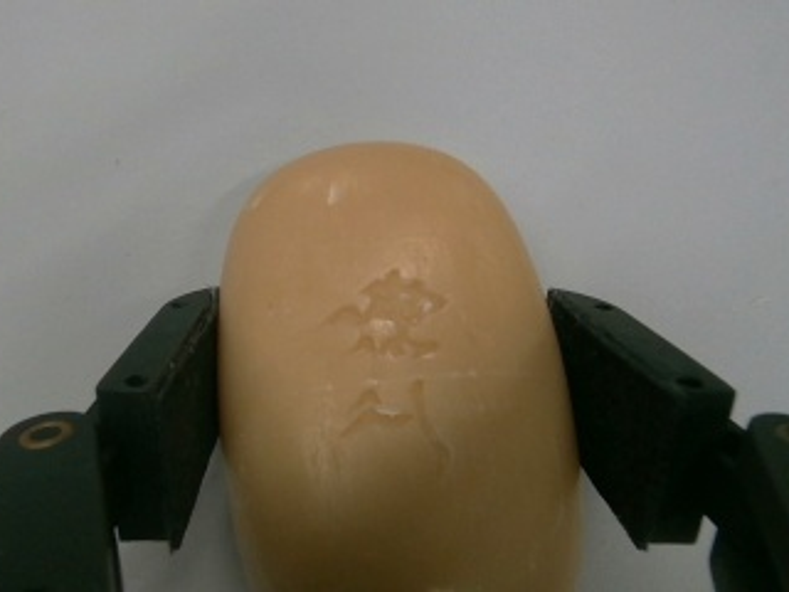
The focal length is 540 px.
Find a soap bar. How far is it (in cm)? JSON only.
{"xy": [398, 430], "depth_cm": 7.2}
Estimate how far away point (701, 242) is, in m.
0.115
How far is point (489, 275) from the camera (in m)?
0.082
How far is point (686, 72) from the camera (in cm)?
12.8
